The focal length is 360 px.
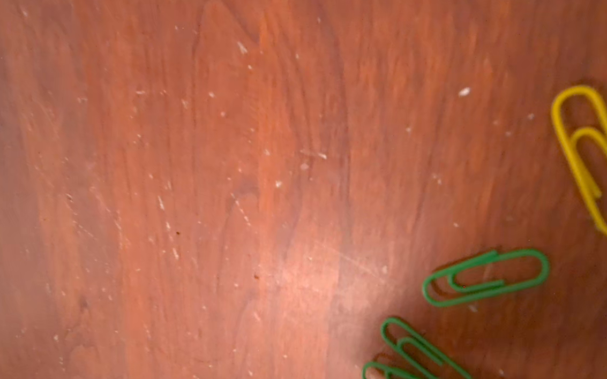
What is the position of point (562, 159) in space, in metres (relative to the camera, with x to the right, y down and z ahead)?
(0.051, -0.005, 0.069)

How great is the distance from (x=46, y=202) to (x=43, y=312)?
75 mm

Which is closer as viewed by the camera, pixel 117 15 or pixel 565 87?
pixel 565 87

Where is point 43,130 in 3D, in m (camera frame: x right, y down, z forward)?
(-0.114, -0.023, 0.172)

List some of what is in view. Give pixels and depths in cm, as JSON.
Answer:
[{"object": "table", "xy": [165, 196], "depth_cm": 13.6}]

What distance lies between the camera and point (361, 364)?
0.103 metres

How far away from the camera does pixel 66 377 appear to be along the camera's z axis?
220mm

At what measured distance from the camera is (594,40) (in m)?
0.064

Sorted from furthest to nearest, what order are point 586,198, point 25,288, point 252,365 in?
point 25,288, point 252,365, point 586,198

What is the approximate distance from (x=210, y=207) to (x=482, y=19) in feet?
0.302

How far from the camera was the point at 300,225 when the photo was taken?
106 millimetres

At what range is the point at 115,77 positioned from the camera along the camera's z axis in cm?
13.8

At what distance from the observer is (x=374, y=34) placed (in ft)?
0.281

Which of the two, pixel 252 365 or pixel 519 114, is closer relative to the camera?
pixel 519 114

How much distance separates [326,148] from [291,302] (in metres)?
0.048

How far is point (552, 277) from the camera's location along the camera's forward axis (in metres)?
0.073

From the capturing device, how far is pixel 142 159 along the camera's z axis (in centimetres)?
13.9

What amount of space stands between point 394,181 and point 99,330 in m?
0.173
